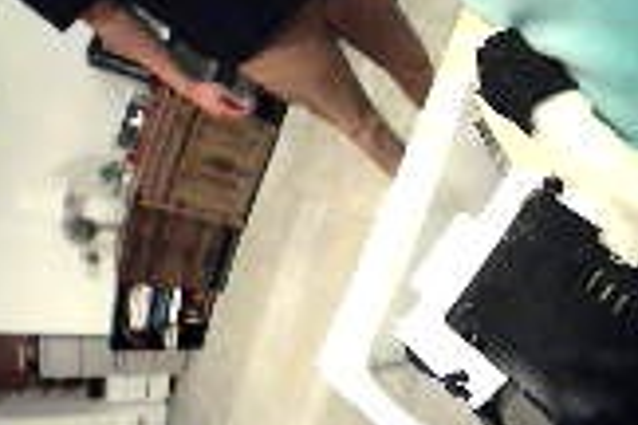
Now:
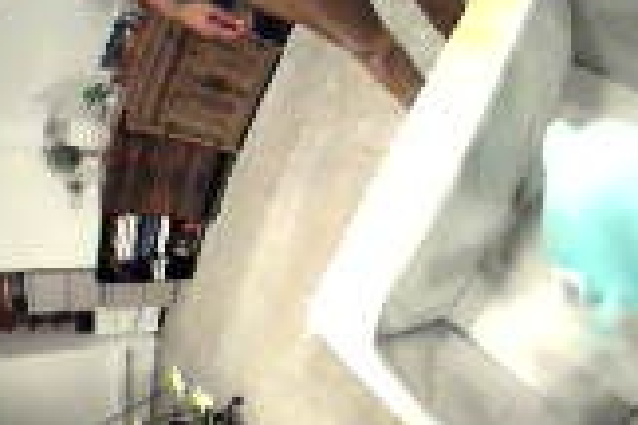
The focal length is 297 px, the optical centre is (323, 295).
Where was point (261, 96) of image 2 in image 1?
[262, 175]
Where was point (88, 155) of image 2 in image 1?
[105, 229]
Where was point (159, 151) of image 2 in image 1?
[171, 226]
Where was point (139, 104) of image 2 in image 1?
[152, 181]
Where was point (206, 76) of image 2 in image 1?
[212, 157]
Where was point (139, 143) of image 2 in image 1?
[153, 218]
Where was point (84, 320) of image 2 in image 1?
[96, 387]
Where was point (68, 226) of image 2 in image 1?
[84, 295]
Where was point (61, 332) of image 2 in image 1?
[73, 397]
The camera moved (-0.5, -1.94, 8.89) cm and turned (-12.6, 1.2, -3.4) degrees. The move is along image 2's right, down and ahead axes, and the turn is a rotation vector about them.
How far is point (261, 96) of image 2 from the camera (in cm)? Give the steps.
Same point in image 1: (262, 175)
Lens distortion: too large to triangulate
Estimated depth ≈ 171.3 cm
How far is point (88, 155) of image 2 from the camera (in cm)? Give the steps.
Same point in image 1: (105, 229)
Lens distortion: too large to triangulate
Estimated depth ≈ 147.6 cm
